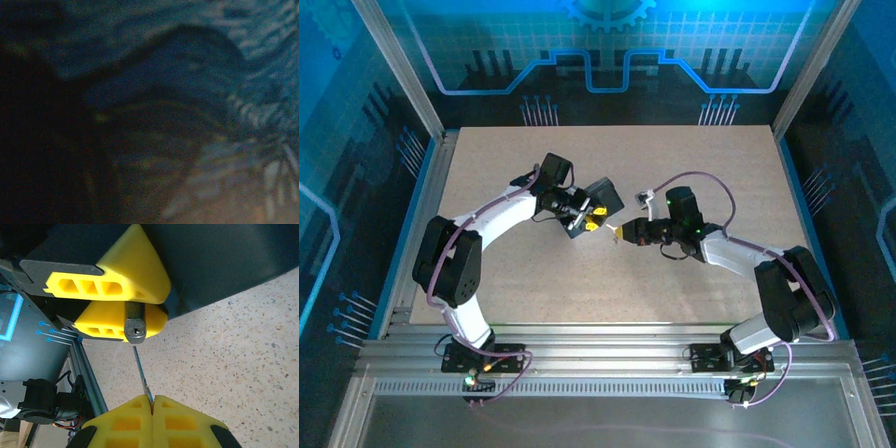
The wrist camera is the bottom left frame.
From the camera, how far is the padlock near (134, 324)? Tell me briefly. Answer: Approximately 10.2 centimetres.
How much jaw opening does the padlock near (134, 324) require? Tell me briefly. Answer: Something like 1.1 centimetres.
